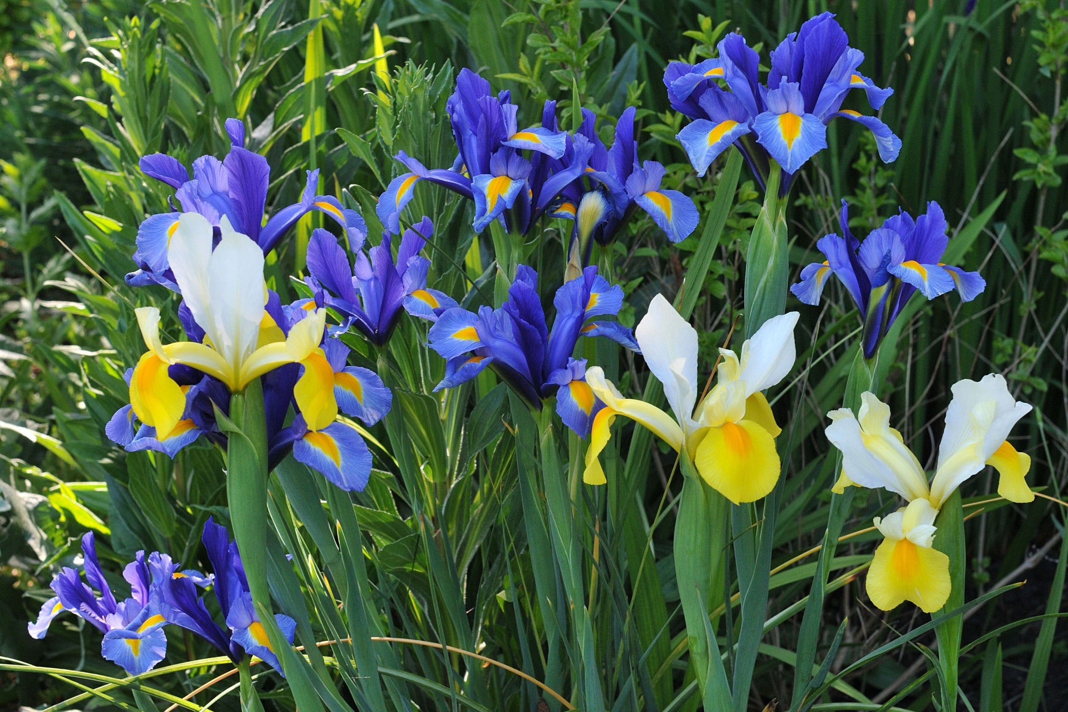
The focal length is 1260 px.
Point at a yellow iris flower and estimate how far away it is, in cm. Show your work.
Pixel: (909, 480)
Endpoints: (870, 598), (986, 376)
Apparent size = sqrt((986 - 870)**2 + (598 - 376)**2) = 250 px
Physical size ~ 10.7 cm
Depth = focal length * physical size / apparent size = 1260 * 10.7 / 250 = 53.9 cm
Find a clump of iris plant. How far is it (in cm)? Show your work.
Pixel: (163, 604)
Endpoints: (48, 600), (293, 621)
Apparent size = sqrt((293 - 48)**2 + (621 - 600)**2) = 246 px
Physical size ~ 12.7 cm
Depth = focal length * physical size / apparent size = 1260 * 12.7 / 246 = 65.0 cm
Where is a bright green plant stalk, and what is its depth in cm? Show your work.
Pixel: (700, 573)
Endpoints: (685, 456), (717, 708)
Apparent size = sqrt((717 - 685)**2 + (708 - 456)**2) = 254 px
Physical size ~ 11.1 cm
Depth = focal length * physical size / apparent size = 1260 * 11.1 / 254 = 55.1 cm
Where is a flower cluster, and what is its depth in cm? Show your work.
Pixel: (544, 175)
Endpoints: (400, 153), (691, 201)
Apparent size = sqrt((691 - 400)**2 + (201 - 153)**2) = 295 px
Physical size ~ 15.0 cm
Depth = focal length * physical size / apparent size = 1260 * 15.0 / 295 = 64.1 cm
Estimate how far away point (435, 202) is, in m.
0.758
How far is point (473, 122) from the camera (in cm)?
64.3
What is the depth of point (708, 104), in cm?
62.3
